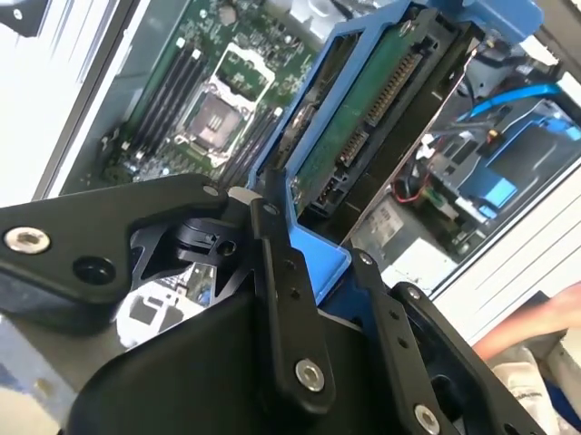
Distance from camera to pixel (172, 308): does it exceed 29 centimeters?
Yes.
